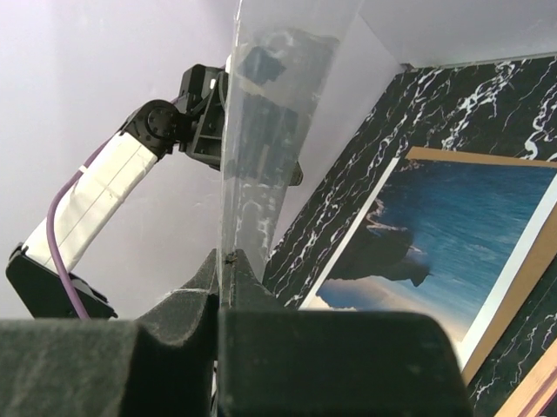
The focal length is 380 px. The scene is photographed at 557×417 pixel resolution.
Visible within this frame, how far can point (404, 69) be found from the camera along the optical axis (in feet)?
3.078

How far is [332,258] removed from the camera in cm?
71.9

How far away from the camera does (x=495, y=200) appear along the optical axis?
0.557 meters

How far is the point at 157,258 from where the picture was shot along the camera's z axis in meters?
0.770

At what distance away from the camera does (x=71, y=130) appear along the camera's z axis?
25.60 inches

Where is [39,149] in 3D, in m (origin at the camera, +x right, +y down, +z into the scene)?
(-0.425, -0.105, 0.634)

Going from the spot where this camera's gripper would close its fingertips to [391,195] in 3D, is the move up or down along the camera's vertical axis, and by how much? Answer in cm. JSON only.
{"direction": "up", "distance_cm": 4.4}

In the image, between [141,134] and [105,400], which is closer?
[105,400]

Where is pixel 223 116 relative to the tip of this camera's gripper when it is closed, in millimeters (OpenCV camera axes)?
(-41, -121, 270)

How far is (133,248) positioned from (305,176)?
1.348 ft

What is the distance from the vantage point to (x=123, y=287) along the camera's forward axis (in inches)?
29.56

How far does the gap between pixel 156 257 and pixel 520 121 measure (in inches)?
27.03

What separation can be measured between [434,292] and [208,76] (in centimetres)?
42.3

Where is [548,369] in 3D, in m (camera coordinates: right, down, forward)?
(0.267, 0.161, 0.395)

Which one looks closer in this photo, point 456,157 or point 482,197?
point 482,197

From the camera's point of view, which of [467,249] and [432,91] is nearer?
[467,249]

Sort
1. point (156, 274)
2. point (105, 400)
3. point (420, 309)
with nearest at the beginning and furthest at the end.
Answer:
point (105, 400), point (420, 309), point (156, 274)

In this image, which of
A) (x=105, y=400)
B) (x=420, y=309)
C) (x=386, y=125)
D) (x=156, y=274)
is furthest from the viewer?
(x=386, y=125)

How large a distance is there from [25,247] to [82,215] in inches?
2.62

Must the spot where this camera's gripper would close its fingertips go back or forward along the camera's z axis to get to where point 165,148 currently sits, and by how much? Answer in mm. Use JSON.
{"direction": "forward", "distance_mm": 299}

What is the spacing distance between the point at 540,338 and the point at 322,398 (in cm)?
50.7

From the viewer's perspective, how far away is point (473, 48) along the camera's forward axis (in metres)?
0.744

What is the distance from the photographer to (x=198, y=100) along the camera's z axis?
46.9 centimetres

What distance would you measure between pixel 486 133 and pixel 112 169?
0.574m

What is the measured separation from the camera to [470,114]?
68.7 centimetres

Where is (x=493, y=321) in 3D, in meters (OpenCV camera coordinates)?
(0.255, 0.134, 0.469)

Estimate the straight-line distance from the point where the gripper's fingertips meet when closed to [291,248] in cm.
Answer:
68.8
